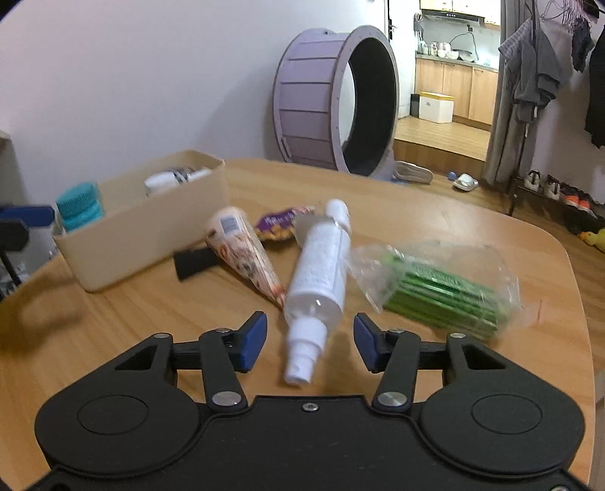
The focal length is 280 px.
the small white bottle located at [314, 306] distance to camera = 16.8 centimeters
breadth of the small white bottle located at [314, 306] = 3.6 centimeters
